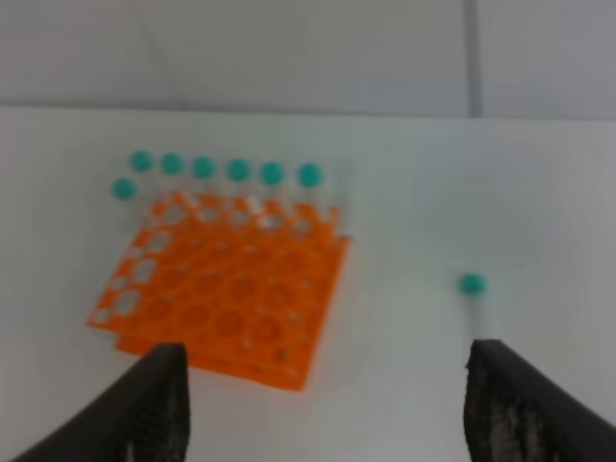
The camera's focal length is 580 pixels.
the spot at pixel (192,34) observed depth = 65.6 centimeters
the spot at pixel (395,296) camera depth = 54.2 centimeters
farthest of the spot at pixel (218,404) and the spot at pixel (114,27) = the spot at pixel (114,27)
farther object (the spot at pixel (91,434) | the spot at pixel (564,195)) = the spot at pixel (564,195)
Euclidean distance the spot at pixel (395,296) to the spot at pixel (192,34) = 36.7 centimeters
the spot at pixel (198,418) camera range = 51.0 centimeters
